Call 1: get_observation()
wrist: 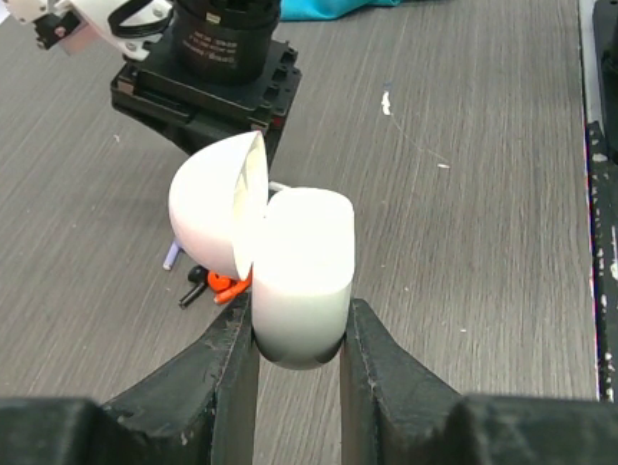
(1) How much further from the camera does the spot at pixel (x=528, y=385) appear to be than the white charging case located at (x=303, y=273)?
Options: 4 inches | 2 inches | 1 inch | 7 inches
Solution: 7 inches
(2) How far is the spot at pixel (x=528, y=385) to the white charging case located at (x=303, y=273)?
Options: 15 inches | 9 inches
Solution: 9 inches
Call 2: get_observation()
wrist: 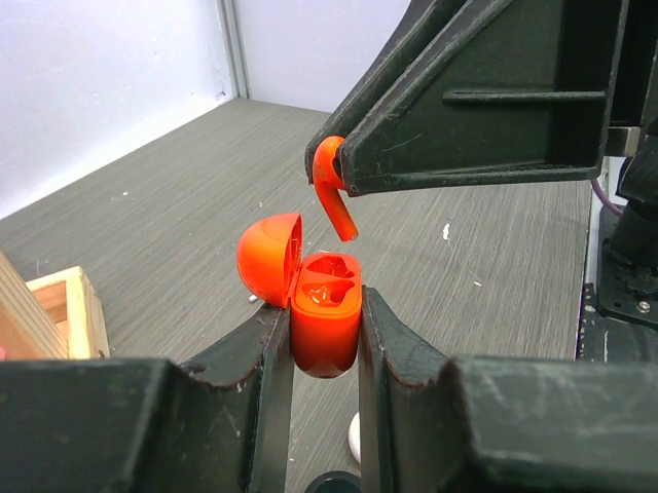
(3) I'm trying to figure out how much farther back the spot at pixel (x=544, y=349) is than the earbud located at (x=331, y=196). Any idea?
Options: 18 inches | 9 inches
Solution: 9 inches
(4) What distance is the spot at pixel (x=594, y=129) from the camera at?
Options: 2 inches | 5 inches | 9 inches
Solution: 5 inches
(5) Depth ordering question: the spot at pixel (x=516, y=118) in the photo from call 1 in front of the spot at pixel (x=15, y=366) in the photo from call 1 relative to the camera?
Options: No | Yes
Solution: No
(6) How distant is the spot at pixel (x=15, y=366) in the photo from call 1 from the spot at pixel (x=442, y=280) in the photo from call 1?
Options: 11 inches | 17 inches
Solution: 11 inches
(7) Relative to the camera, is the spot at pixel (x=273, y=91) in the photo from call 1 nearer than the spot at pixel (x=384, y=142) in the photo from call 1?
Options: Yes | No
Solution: Yes
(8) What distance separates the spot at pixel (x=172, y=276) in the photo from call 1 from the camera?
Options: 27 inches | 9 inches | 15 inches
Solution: 15 inches
